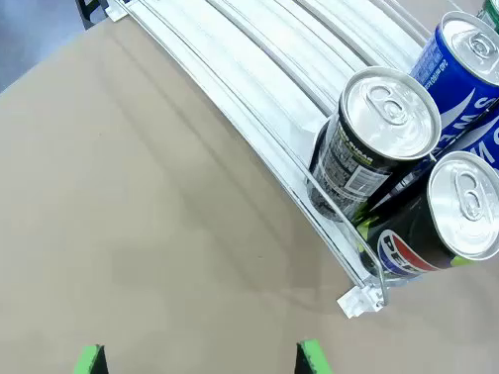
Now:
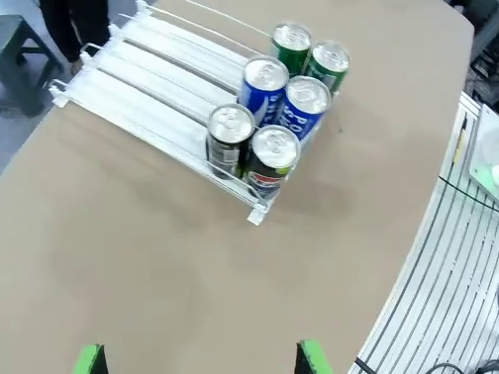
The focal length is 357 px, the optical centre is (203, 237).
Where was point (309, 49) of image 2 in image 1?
out of view
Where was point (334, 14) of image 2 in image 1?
out of view
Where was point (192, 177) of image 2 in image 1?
[272, 190]
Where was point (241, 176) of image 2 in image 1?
[357, 224]
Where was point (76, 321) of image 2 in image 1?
[12, 342]
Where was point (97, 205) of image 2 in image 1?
[102, 180]
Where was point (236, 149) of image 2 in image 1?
[379, 173]
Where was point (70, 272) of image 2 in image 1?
[27, 269]
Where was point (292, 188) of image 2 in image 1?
[427, 272]
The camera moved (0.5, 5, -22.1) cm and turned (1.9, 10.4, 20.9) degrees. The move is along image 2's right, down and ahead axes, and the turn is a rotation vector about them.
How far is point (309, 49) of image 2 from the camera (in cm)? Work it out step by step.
Match in image 1: out of view, so can't triangulate
Depth by eye ≈ 39.3 cm
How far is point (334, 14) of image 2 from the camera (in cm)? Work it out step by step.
Match in image 1: out of view, so can't triangulate
Depth by eye ≈ 56.3 cm
